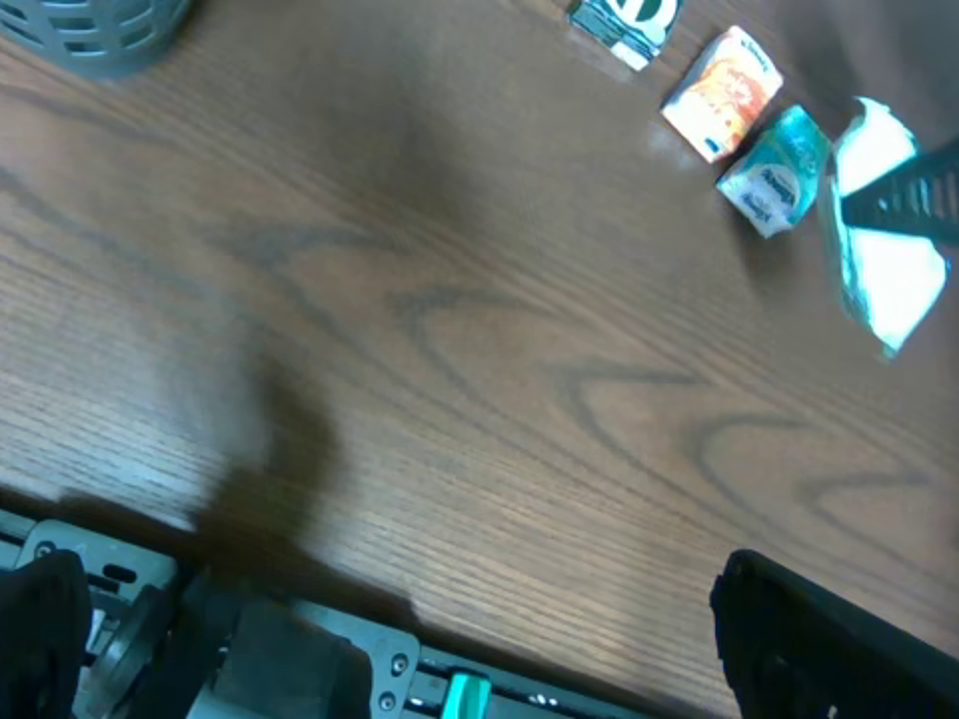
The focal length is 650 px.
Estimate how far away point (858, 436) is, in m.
0.460
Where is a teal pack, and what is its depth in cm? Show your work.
Location: (772, 180)
Edges: (743, 215), (822, 136)
Apparent size = √((822 - 743)² + (215 - 136)²) = 112 px
True size ≈ 7.0 cm
Depth = focal length · true size / apparent size = 650 · 7.0 / 112 = 40.6 cm
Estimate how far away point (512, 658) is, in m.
0.377
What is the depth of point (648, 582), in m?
0.405
